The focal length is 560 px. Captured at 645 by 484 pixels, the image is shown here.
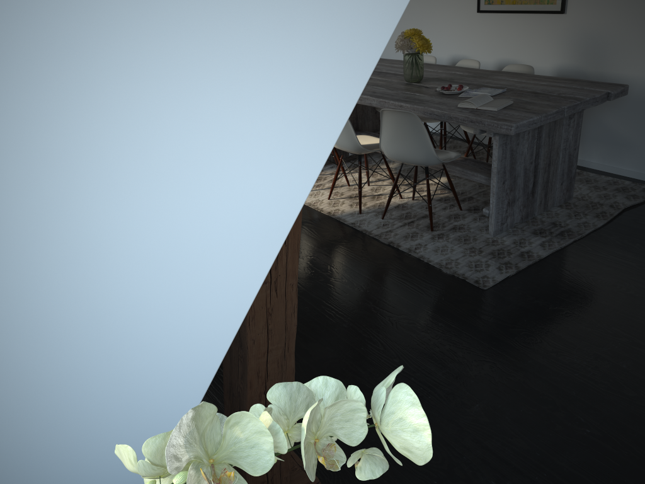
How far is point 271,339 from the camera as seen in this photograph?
1455 mm

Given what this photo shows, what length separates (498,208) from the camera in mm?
3394

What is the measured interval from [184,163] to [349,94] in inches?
8.8

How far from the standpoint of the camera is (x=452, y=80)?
4021 millimetres

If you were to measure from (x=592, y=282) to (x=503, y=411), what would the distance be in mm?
1138

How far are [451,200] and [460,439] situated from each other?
227 cm

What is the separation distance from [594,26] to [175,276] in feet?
14.1

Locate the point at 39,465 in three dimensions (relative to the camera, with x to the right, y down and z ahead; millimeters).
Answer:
(-300, 237, 592)

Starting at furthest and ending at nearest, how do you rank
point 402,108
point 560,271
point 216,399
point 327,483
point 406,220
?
point 406,220 → point 402,108 → point 560,271 → point 216,399 → point 327,483

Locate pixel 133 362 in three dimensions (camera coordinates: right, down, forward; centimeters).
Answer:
(-21, 13, 62)

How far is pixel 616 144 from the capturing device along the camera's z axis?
4.16 m

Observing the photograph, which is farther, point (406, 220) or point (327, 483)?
point (406, 220)

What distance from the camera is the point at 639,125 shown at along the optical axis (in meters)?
3.98

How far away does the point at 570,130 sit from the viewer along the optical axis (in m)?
3.58

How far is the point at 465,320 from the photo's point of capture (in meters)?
2.72

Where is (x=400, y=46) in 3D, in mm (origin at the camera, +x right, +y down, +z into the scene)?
(546, -1363, 3892)

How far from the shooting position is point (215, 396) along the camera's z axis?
2.38 m

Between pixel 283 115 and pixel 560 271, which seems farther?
pixel 560 271

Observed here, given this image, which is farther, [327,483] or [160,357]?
[327,483]

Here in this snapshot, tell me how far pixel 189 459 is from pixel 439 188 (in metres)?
4.14

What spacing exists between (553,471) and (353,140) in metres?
2.42

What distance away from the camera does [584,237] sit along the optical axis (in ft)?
11.0

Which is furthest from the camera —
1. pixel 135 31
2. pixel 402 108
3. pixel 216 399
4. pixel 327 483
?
pixel 402 108
